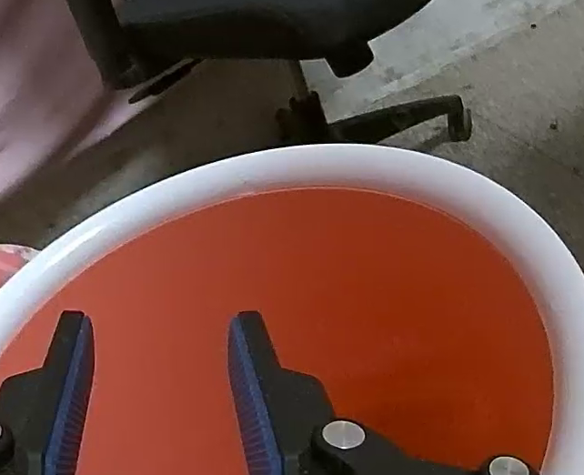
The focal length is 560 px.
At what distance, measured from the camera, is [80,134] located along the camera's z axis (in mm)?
972

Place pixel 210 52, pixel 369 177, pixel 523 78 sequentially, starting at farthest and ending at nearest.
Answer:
pixel 523 78 → pixel 210 52 → pixel 369 177

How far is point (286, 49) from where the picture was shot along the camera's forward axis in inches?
18.00

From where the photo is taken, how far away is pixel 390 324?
0.978 feet

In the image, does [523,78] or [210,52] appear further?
[523,78]

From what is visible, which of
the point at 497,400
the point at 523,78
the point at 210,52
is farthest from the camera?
the point at 523,78

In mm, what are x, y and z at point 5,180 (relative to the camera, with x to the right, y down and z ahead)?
(-529, -102, 939)

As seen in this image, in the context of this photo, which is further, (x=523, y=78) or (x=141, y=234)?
(x=523, y=78)

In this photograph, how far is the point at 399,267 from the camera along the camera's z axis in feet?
0.926

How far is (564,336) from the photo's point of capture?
17.5 centimetres

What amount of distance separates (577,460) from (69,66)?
3.202 feet

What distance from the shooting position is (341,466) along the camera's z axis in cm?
7.9

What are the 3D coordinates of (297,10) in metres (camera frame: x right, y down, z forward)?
(0.011, -0.182, 0.430)

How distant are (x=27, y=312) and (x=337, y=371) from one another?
17.7cm

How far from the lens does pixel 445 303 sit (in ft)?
0.867

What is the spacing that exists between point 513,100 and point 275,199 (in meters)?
1.022

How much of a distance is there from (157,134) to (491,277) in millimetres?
979

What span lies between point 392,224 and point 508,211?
66 mm

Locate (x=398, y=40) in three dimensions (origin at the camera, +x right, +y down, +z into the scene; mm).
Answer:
(262, -440, 1222)

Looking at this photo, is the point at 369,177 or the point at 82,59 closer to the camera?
the point at 369,177

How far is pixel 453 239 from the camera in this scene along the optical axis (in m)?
0.250

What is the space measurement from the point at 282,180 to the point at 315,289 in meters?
0.064

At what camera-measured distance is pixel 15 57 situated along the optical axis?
0.863 metres
